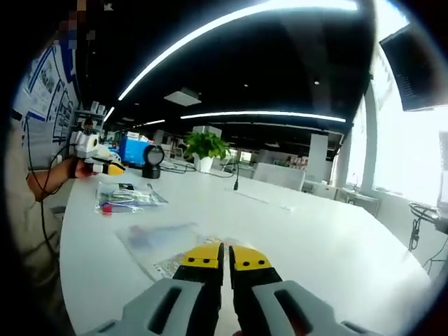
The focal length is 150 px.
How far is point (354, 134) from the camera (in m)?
2.834
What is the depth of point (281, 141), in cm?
519.0
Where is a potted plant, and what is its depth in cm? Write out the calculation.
Location: (206, 146)
Edges: (189, 134), (213, 158)
Apparent size = sqrt((213 - 189)^2 + (158 - 134)^2) = 34 px
Physical size ≈ 25.0 cm
Distance = focal length * physical size / apparent size = 150 * 25.0 / 34 = 110.3 cm
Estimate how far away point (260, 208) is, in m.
0.428
